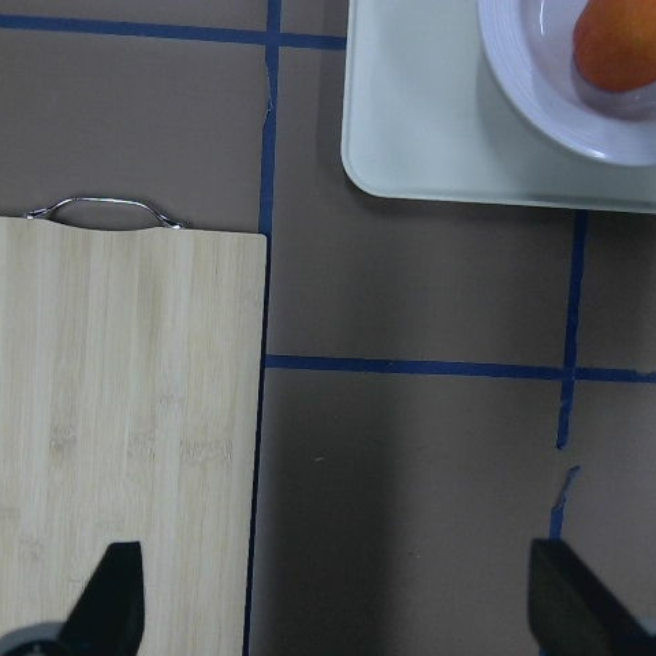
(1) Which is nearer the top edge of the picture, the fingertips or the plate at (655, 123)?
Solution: The plate at (655, 123) is nearer the top of the picture than the fingertips.
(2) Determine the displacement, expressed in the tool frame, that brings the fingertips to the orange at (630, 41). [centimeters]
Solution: It's 20.5 cm right, 21.1 cm up and 26.4 cm forward in the gripper's frame.
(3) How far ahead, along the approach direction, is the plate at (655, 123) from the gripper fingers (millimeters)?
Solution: Roughly 311 mm ahead of the tips.
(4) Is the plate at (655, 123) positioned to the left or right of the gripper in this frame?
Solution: From what I can see, right.
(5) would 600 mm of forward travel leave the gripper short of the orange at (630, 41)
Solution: no
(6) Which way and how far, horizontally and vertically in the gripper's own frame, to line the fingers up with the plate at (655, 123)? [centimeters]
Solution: To center the plate at (655, 123) on the tool axis, the gripper moves 25.0 cm right and 17.0 cm up.
